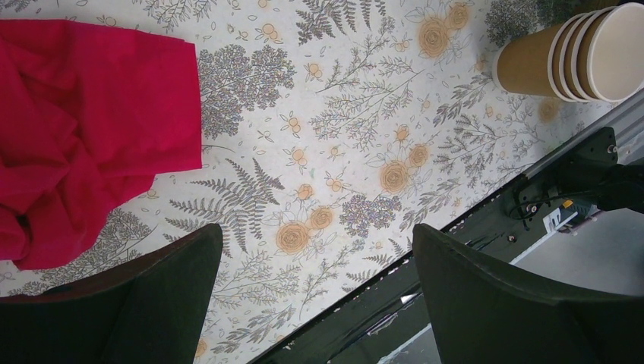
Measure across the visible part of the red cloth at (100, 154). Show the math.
Physical size ≈ 18.0 cm
Endpoints: (100, 26), (100, 229)
Size in the image = 229 - 26 = 203 px
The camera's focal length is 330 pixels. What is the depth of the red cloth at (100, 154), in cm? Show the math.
Distance = focal length · physical size / size in the image = 330 · 18.0 / 203 = 29.3 cm
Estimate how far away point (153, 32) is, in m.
0.297
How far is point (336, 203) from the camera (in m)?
0.396
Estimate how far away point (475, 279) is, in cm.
8.9
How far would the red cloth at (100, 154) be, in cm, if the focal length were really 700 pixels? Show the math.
Distance = focal length · physical size / size in the image = 700 · 18.0 / 203 = 62.1 cm
